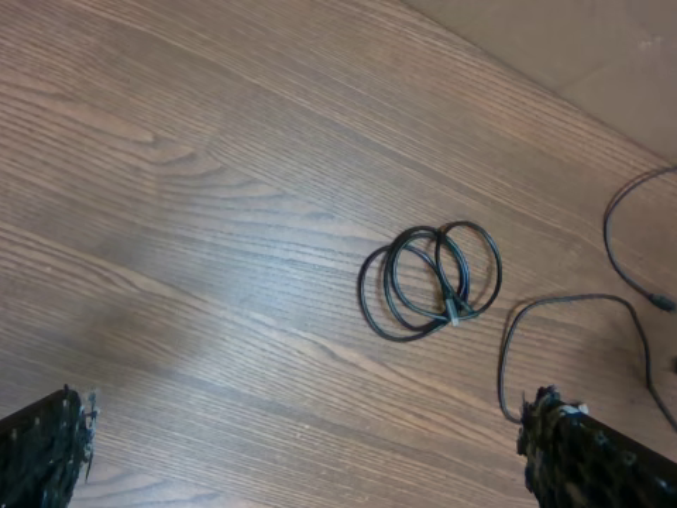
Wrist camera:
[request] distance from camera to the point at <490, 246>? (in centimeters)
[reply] 52.7 cm.
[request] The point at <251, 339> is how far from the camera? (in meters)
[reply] 0.428 m.
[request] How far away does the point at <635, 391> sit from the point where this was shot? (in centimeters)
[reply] 58.7 cm.
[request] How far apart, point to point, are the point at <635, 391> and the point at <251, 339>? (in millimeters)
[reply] 486 mm.
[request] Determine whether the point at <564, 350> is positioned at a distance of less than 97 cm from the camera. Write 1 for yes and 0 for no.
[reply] 1
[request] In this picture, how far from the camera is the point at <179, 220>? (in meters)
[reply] 0.412 m.
